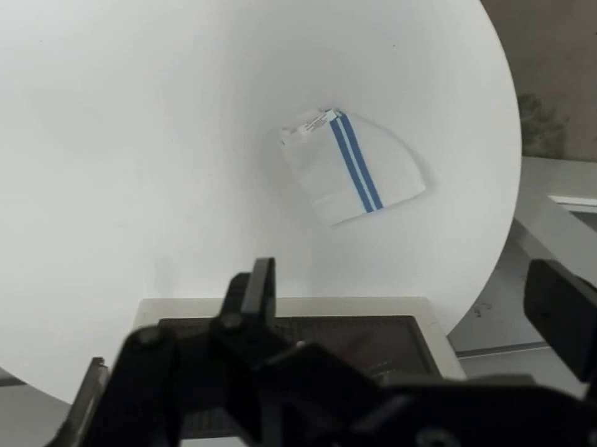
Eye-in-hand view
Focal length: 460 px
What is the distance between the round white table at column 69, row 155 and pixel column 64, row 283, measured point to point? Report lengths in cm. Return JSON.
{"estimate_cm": 20.8}

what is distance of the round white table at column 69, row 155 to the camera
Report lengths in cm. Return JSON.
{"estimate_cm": 59.9}

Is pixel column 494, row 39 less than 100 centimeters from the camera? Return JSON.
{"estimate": true}

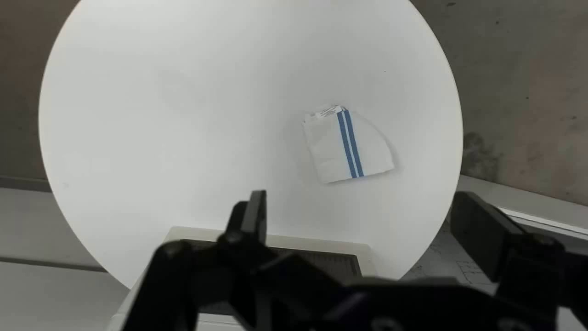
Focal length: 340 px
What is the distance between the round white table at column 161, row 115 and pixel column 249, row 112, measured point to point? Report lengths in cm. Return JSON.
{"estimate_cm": 18.3}

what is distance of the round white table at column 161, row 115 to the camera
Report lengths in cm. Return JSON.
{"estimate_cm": 69.2}

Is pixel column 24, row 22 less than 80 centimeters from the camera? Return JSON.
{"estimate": false}

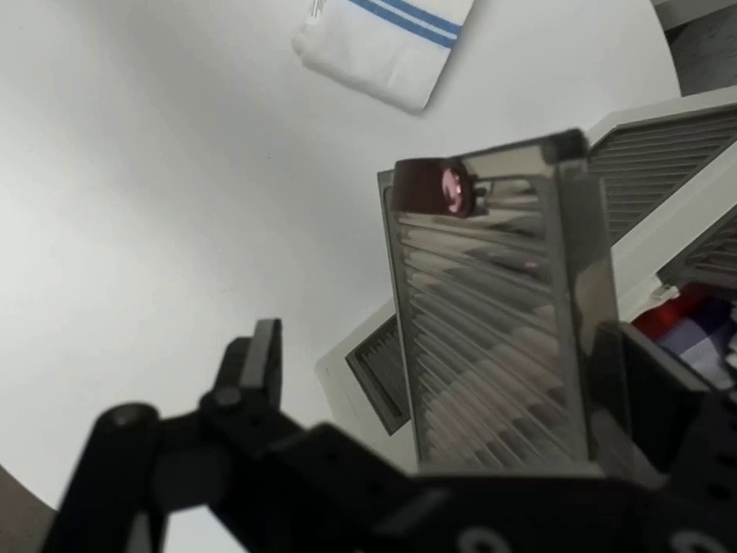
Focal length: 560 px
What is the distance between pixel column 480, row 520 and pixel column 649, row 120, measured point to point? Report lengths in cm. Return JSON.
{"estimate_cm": 58.4}

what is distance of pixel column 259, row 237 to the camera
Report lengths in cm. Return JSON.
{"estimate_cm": 61.4}

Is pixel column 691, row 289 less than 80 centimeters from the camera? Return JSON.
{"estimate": true}

